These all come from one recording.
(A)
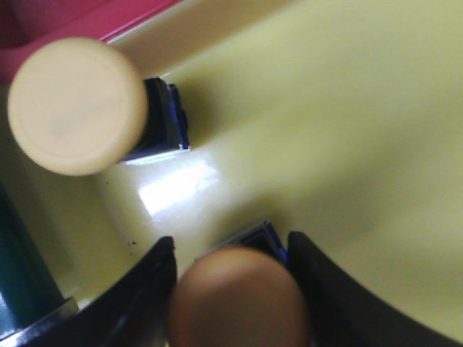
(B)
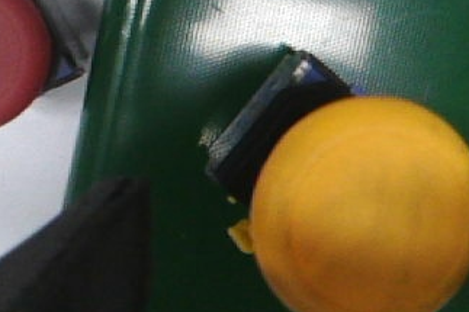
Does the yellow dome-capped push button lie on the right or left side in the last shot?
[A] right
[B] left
[A] right

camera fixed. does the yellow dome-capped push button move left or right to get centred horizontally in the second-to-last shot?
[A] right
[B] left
[A] right

